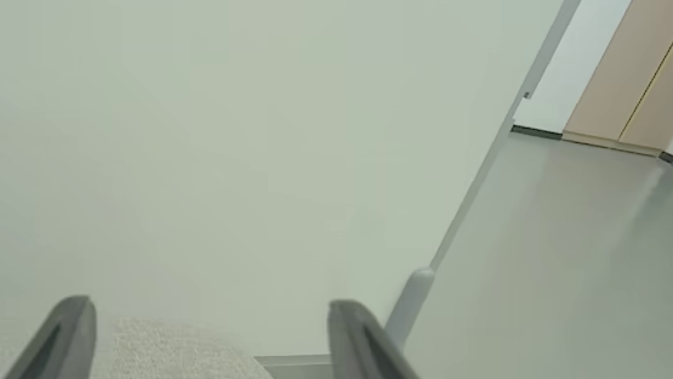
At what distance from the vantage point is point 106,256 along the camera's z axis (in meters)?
0.621

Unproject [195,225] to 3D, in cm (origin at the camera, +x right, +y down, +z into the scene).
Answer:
(-15.5, 3.9, 66.3)

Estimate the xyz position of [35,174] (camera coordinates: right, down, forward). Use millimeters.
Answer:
(-290, -19, 548)

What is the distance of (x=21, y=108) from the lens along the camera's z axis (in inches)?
20.39

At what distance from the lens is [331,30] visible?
653 millimetres

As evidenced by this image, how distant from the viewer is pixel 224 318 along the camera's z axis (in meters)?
0.741

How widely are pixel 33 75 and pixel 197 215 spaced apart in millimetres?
230

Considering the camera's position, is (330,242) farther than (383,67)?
Yes

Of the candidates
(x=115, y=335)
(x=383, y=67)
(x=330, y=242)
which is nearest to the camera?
(x=115, y=335)

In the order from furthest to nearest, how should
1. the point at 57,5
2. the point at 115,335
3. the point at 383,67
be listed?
the point at 383,67 > the point at 57,5 > the point at 115,335

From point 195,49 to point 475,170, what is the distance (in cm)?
41.6

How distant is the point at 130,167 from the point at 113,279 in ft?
0.450

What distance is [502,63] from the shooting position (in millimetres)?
787

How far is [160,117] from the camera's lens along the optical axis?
59.2 centimetres

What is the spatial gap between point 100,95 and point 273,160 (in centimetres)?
20.9

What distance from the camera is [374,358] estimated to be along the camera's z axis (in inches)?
3.67

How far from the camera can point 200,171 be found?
64.0 centimetres

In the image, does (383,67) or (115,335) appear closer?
(115,335)

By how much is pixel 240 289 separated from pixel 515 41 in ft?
1.410

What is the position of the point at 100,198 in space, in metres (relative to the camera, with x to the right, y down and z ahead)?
(-0.241, 0.007, 0.591)

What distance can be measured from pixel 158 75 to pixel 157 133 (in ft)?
0.188

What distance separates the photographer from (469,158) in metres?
0.829

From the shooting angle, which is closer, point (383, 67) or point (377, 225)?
point (383, 67)
